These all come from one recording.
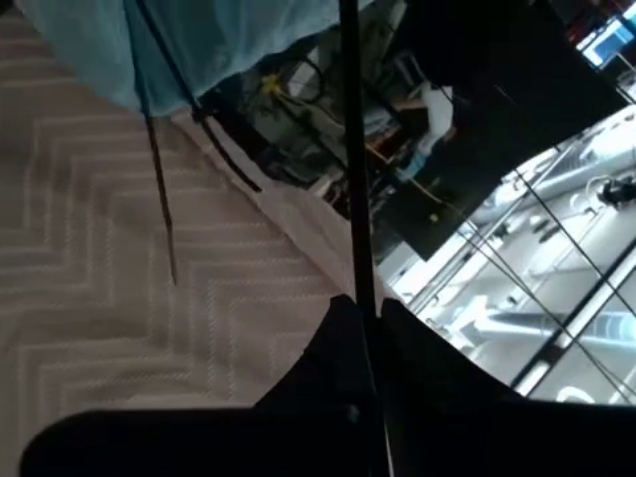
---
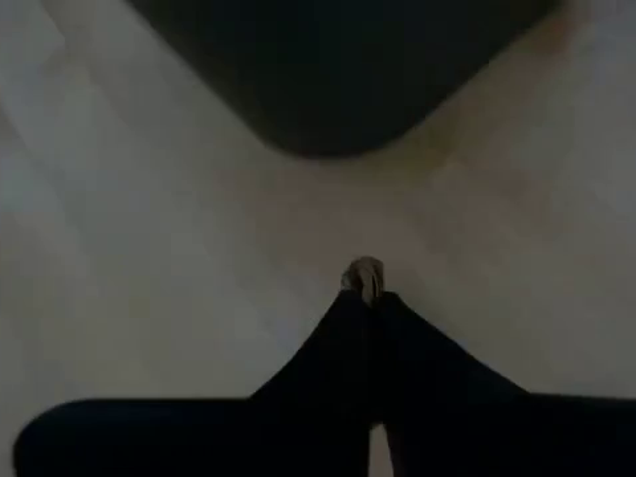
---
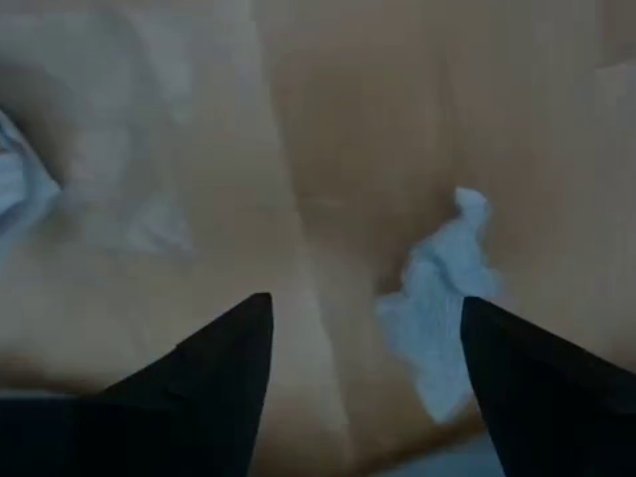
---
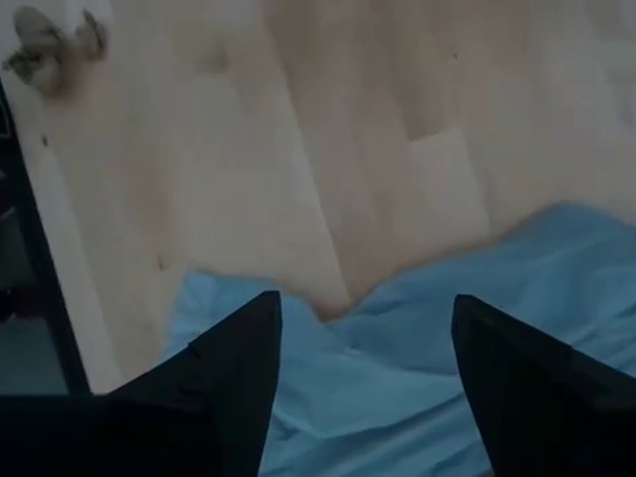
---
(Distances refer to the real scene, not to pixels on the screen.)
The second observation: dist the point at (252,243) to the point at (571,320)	0.1 meters
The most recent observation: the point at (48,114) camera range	0.4 meters
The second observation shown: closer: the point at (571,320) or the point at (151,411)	the point at (151,411)
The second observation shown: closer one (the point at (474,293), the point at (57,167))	the point at (474,293)
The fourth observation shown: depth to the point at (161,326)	0.4 meters
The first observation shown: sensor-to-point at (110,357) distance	0.9 meters
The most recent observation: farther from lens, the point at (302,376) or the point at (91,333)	the point at (91,333)
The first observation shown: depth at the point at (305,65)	2.5 meters
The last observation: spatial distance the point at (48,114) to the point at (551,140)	0.4 meters
